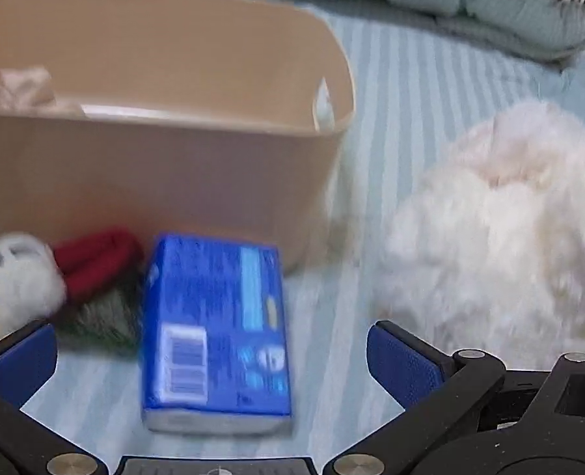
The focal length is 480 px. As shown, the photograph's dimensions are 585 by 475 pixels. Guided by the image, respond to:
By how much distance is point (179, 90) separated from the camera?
388mm

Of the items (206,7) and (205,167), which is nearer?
(205,167)

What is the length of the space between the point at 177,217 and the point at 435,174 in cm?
15.3

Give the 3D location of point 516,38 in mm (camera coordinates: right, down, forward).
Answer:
(369, -305, 673)

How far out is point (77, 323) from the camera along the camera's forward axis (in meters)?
0.226

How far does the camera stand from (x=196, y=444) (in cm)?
21.9

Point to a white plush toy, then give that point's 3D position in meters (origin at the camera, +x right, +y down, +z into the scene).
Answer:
(3, 292), at (-0.134, 0.028, 0.199)

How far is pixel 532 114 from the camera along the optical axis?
0.273 m

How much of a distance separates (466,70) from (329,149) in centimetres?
44.9

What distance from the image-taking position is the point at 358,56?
55.2 centimetres

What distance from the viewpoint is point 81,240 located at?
238 millimetres

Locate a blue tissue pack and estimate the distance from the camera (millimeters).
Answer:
(216, 334), 219 millimeters

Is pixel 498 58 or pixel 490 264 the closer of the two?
pixel 490 264

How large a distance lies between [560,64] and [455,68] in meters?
0.260

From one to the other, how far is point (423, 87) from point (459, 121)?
0.218ft

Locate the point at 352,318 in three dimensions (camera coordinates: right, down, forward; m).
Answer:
(0.037, 0.049, 0.291)

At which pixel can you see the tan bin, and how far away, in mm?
[105, 173], 219 mm

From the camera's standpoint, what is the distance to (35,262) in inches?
8.22

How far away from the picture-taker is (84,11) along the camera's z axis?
0.339 metres

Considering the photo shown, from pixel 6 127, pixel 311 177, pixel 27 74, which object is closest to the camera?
pixel 6 127
